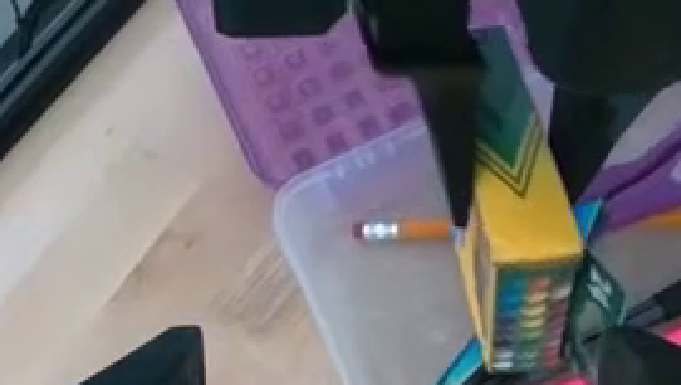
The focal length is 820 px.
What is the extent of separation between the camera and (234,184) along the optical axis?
38.5 cm

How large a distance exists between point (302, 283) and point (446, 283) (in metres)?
0.058

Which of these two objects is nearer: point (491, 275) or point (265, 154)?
point (491, 275)

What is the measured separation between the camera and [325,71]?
15.34 inches

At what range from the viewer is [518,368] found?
277mm

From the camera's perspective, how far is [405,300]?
33.0cm

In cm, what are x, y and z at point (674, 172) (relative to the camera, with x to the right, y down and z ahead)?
(12.6, -0.7, 30.8)

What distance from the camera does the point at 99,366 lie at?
1.151 ft

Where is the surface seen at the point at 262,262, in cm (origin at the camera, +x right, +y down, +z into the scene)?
(-3.5, 3.1, 36.0)

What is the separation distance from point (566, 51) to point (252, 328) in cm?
20.7

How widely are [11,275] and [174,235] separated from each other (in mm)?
84

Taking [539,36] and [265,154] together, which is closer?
[539,36]

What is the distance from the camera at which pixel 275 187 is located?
0.359 m

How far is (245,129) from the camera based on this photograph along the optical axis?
0.379 metres

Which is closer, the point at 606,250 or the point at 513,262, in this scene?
the point at 513,262

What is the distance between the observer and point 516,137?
0.831 feet

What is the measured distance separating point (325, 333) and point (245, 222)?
0.079m
